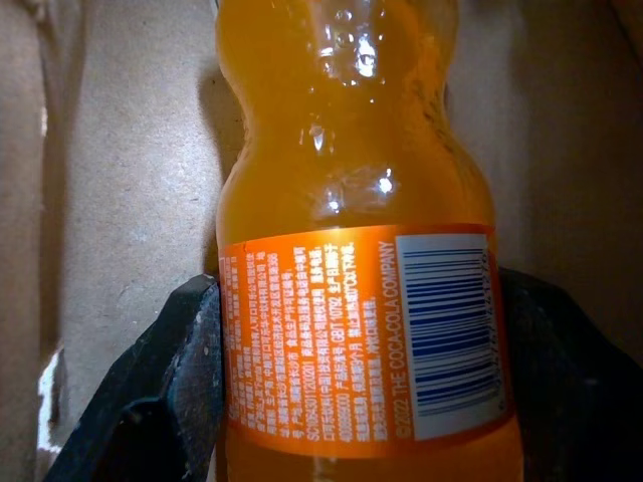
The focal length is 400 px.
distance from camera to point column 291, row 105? Approximately 8 centimeters.
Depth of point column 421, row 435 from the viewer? Approximately 6 centimeters.
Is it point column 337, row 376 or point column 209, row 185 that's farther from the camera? Point column 209, row 185.
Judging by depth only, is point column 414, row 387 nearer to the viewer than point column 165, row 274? Yep.
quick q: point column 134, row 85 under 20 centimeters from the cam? Yep.
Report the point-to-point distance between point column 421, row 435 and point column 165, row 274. Approximately 7 centimeters.
